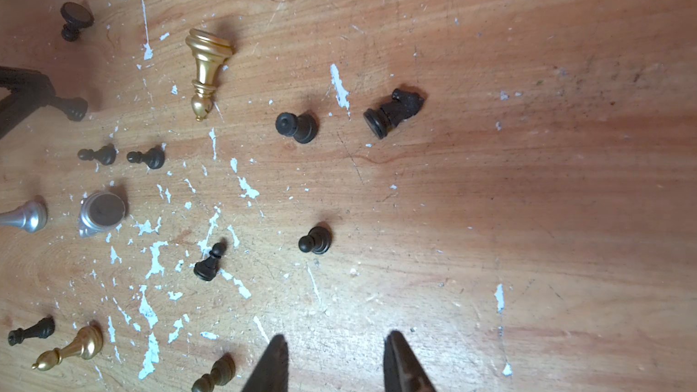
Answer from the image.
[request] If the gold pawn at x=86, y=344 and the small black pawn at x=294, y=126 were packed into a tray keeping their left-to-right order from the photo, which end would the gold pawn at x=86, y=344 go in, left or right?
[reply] Left
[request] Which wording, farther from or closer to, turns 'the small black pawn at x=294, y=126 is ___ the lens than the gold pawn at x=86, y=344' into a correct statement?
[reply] Closer to
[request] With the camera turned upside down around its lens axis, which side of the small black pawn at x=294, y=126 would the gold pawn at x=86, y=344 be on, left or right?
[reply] Right
